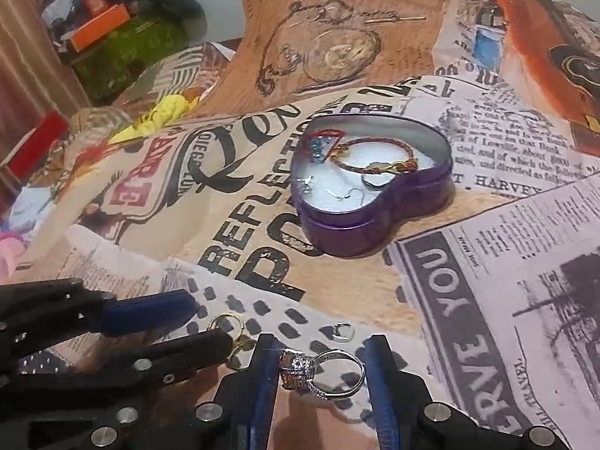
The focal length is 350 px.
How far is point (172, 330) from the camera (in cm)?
17.8
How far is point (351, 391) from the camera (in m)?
0.145
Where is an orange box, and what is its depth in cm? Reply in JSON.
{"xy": [115, 16], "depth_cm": 104.0}
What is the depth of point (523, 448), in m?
0.061
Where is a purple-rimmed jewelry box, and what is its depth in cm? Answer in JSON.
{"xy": [418, 193], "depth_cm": 19.3}
